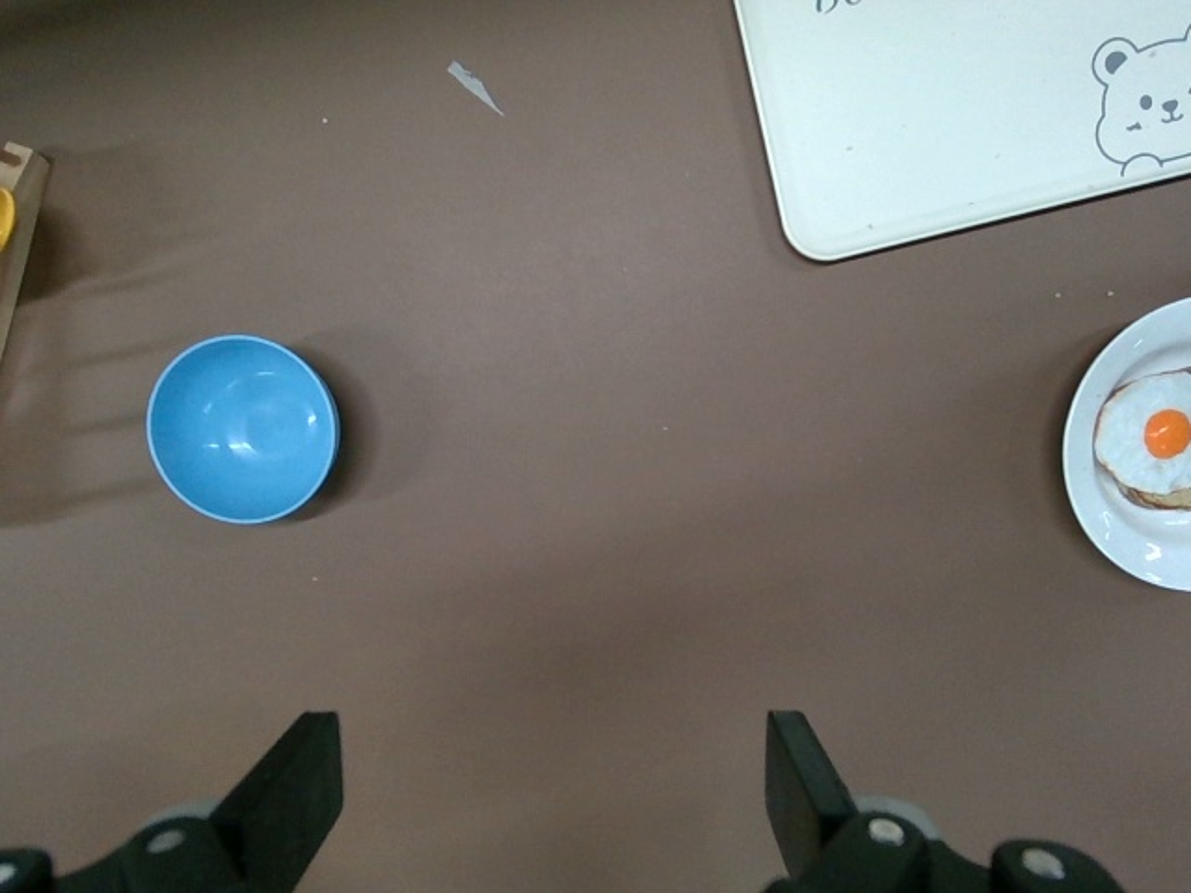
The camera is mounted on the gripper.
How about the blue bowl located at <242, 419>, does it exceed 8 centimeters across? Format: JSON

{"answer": true}

